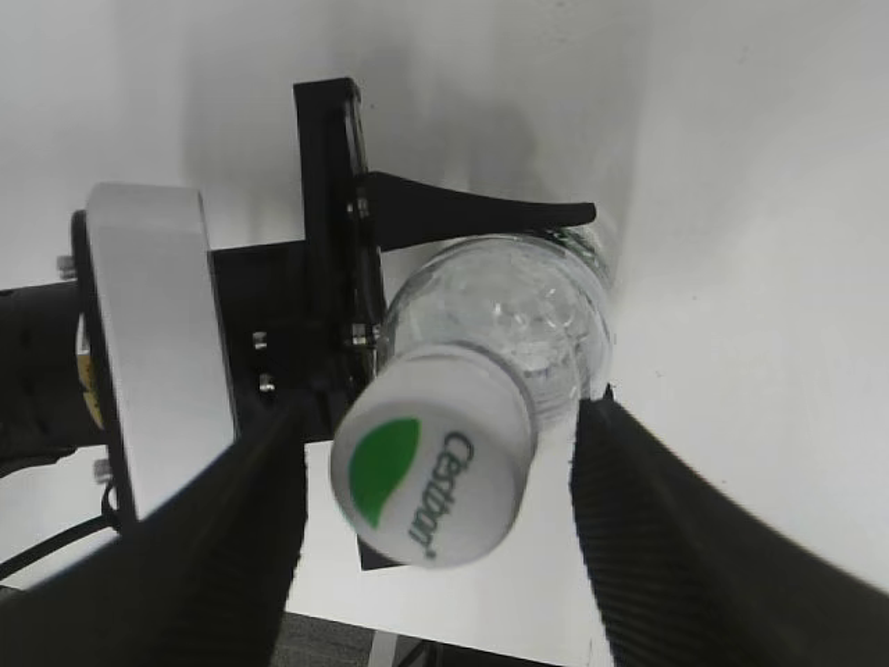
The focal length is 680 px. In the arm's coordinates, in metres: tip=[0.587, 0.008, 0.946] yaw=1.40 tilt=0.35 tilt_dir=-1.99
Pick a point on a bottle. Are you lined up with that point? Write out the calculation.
Bottle: pixel (507, 332)
Where the gripper would land: (441, 451)
Error right in the image ≈ 0.001 m
Error up in the image ≈ 0.006 m
Image right, in the arm's axes = (cos(yaw), sin(yaw)) = (cos(1.40), sin(1.40)) = (0.170, 0.985)
Image up, in the arm's axes = (-sin(yaw), cos(yaw)) = (-0.985, 0.170)
Move = error right · image right + error up · image up = 0.001 · (0.170, 0.985) + 0.006 · (-0.985, 0.170) = (-0.006, 0.002) m
New position = tip + move = (0.587, 0.008) + (-0.006, 0.002) = (0.581, 0.010) m
Distance to move = √((-0.006)² + 0.002²) = 0.006 m
Lined up (within 0.02 m)? 0.006 < 0.02, so yes
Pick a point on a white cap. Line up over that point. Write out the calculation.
White cap: pixel (434, 448)
Where the gripper would land: (441, 451)
Error right in the image ≈ 0.003 m
Error up in the image ≈ 0.009 m
Image right, in the arm's axes = (cos(yaw), sin(yaw)) = (cos(1.40), sin(1.40)) = (0.170, 0.985)
Image up, in the arm's axes = (-sin(yaw), cos(yaw)) = (-0.985, 0.170)
Move = error right · image right + error up · image up = 0.003 · (0.170, 0.985) + 0.009 · (-0.985, 0.170) = (-0.008, 0.004) m
New position = tip + move = (0.587, 0.008) + (-0.008, 0.004) = (0.579, 0.012) m
Distance to move = √((-0.008)² + 0.004²) = 0.009 m
Already lined up (within 0.02 m)? 0.009 < 0.02, so yes
